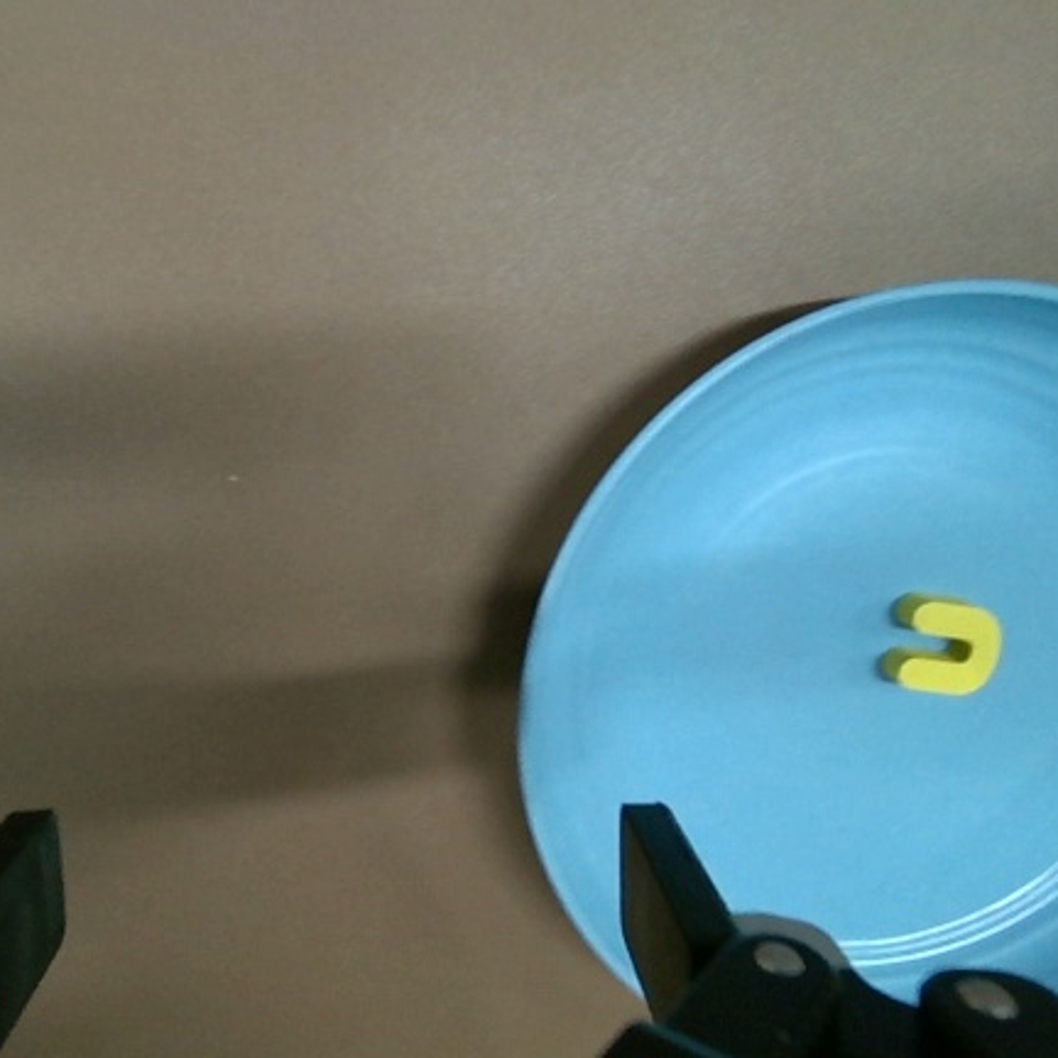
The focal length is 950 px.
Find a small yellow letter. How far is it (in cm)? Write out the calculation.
Position in the image: (953, 652)
Opposite edges: (931, 693), (955, 600)
Size in the image = √((955 - 931)² + (693 - 600)²) = 96 px
True size ≈ 2.4 cm
Distance = focal length × true size / size in the image = 950 × 2.4 / 96 = 23.8 cm
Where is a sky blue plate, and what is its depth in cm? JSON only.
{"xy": [765, 593], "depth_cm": 23.4}
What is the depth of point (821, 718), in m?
0.241
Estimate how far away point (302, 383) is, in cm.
22.7
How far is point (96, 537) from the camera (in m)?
0.232
